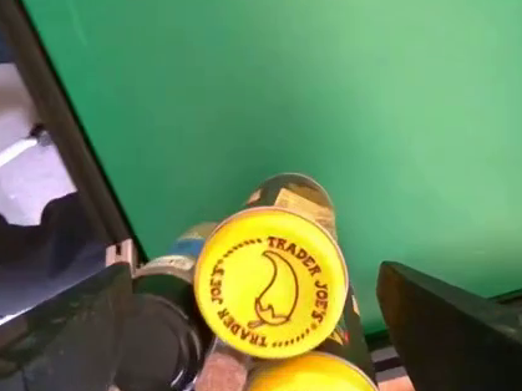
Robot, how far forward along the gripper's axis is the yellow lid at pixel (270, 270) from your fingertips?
~0.7 inches

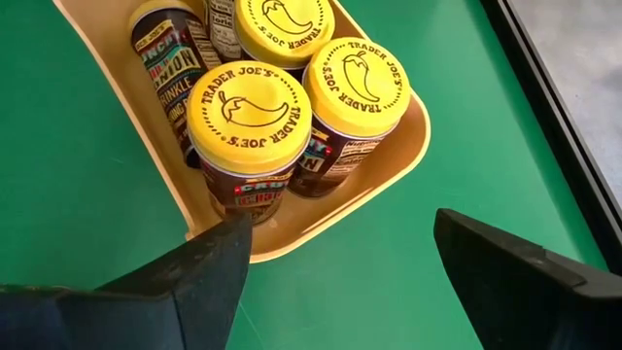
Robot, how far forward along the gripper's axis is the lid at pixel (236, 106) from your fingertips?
~1.0 inches

